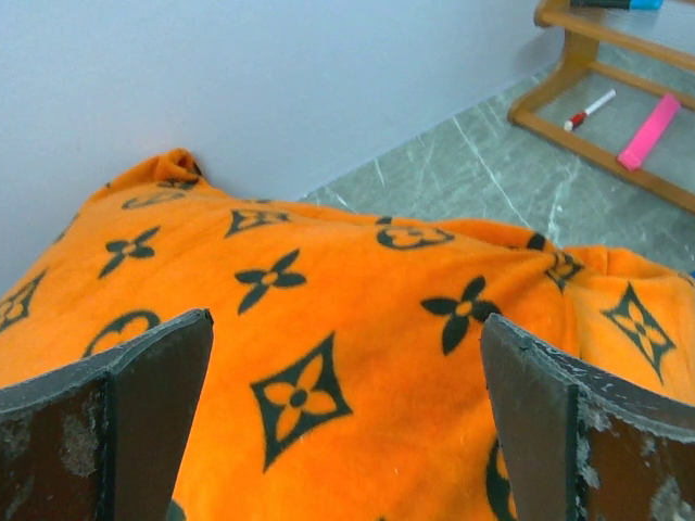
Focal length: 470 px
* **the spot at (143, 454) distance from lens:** 10.4cm
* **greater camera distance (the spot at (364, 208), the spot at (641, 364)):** the spot at (364, 208)
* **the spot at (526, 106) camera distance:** 70.3cm
